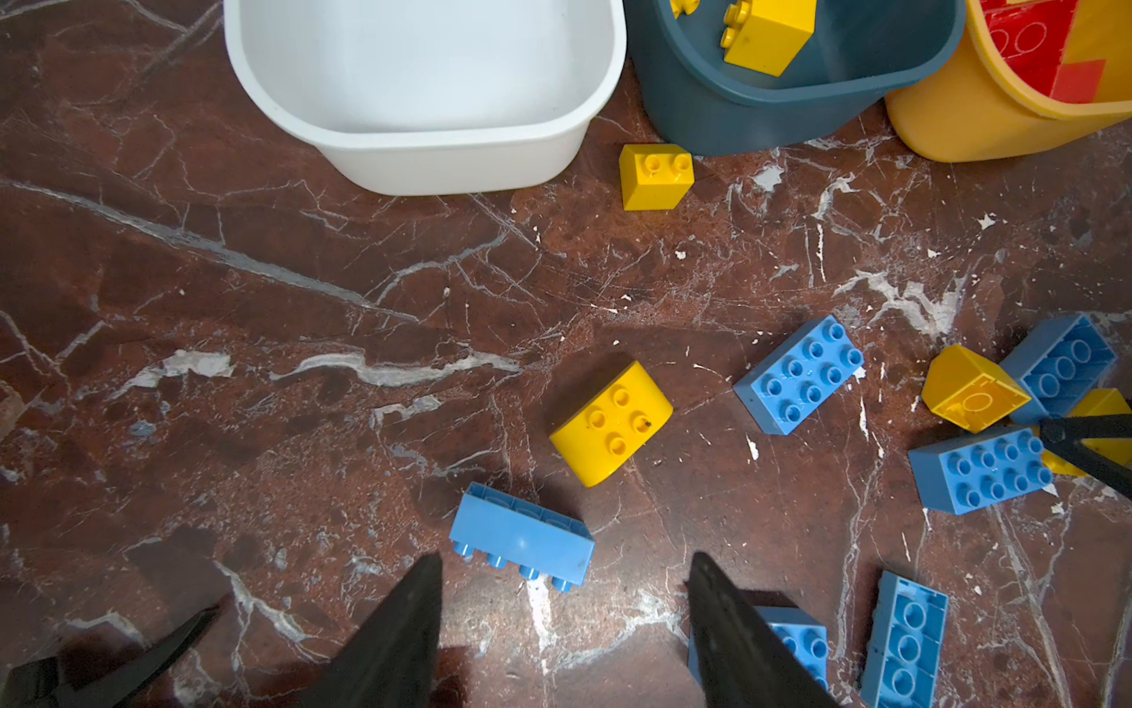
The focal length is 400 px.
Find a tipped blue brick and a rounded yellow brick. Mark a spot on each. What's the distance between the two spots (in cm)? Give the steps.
Tipped blue brick: pixel (520, 538), depth ≈ 17.8 cm
Rounded yellow brick: pixel (609, 422), depth ≈ 20.1 cm
Difference in the image plane ≈ 6.2 cm
Depth difference = 20.1 − 17.8 = 2.3 cm
Total distance = √(difference in the image plane² + depth difference²) = √(6.2² + 2.3²) = 6.6 cm
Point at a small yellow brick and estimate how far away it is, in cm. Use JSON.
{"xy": [655, 174], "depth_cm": 21.1}
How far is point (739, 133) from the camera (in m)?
0.213
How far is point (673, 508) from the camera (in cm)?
21.9
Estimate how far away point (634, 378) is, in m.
0.208
